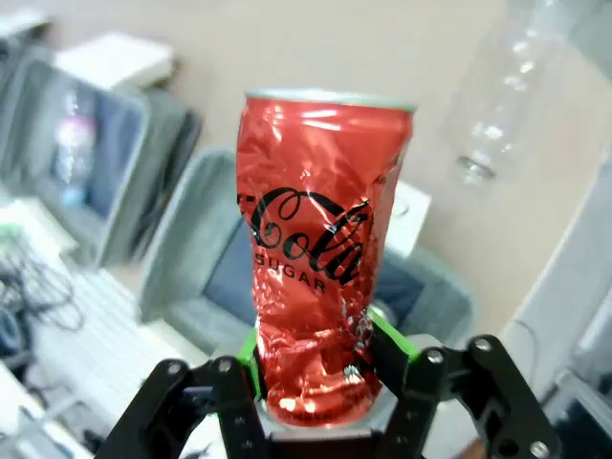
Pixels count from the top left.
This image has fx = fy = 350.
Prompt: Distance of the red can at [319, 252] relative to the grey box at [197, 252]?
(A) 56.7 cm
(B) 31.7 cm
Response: (B)

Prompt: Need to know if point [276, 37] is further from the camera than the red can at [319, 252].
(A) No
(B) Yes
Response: (B)

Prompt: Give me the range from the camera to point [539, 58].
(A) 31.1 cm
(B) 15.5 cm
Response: (A)

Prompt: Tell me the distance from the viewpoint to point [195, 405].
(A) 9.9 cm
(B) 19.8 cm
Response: (A)

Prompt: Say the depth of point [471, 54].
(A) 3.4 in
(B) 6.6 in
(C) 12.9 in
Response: (C)

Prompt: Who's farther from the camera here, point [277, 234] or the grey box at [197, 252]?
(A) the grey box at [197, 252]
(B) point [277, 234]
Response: (A)

